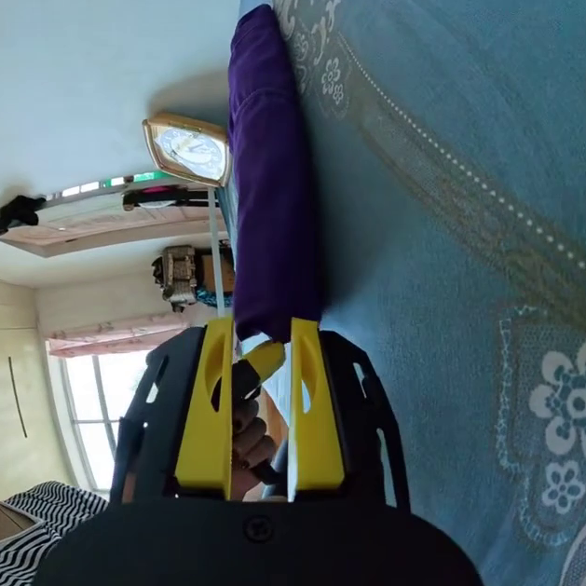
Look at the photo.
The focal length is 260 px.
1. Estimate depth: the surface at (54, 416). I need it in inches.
about 117.5 in
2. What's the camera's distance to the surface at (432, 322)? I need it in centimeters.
about 14.9 cm
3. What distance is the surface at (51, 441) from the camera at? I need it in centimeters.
about 276.0 cm
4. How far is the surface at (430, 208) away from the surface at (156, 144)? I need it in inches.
about 56.8 in
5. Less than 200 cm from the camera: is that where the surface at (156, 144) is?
yes
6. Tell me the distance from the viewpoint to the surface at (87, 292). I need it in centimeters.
about 338.6 cm
